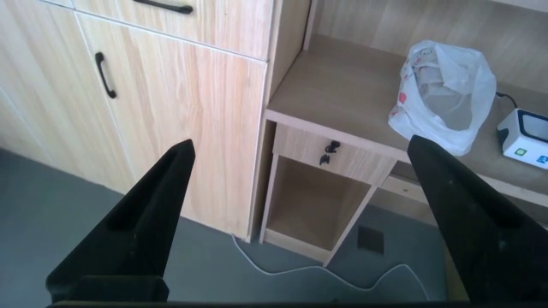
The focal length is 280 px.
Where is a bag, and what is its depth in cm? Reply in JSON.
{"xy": [448, 85], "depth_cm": 69.5}
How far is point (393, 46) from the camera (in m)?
0.815
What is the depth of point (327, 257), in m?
0.993
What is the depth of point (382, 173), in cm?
63.3
